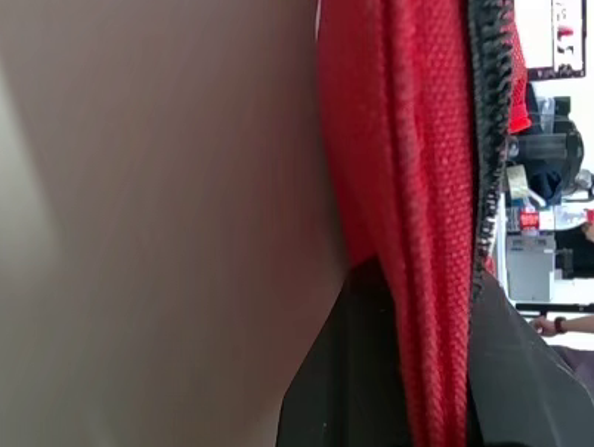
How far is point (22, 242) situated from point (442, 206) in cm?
5.4

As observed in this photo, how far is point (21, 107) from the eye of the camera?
0.261 ft

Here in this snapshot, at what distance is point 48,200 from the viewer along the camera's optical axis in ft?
0.27

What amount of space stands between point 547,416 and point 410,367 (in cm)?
1.4

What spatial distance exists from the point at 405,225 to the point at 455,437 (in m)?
0.02

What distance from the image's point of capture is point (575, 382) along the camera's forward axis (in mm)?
60

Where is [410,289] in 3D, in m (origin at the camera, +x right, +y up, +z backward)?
(0.012, -0.007, -0.060)

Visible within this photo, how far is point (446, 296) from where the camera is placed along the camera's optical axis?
60 mm

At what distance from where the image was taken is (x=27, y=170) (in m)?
0.08

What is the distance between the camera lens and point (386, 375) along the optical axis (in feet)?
0.20

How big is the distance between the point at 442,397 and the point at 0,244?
2.25 inches

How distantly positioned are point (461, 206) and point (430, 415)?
0.84 inches

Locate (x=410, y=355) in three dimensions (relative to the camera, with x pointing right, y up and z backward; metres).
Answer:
(0.012, -0.014, -0.060)

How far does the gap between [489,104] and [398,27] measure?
0.47 inches

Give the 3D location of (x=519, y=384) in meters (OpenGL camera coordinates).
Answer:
(0.023, -0.017, -0.058)

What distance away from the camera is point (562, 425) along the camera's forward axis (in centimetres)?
5.5

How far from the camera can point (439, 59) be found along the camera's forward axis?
5.6cm

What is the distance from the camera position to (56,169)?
82mm
